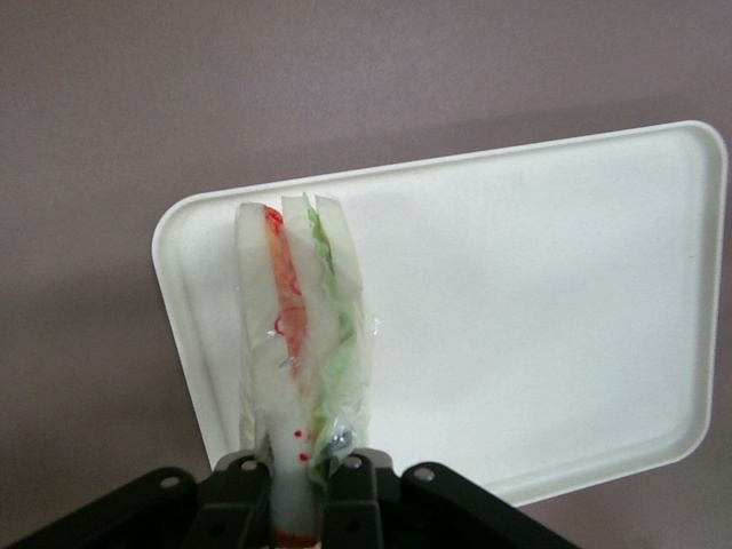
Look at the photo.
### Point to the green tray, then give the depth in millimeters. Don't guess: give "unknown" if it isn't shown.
unknown

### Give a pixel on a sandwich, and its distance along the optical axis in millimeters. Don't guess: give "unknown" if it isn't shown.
299,325, 133 mm

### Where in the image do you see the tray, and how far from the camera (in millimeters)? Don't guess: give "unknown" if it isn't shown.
525,309, 313 mm

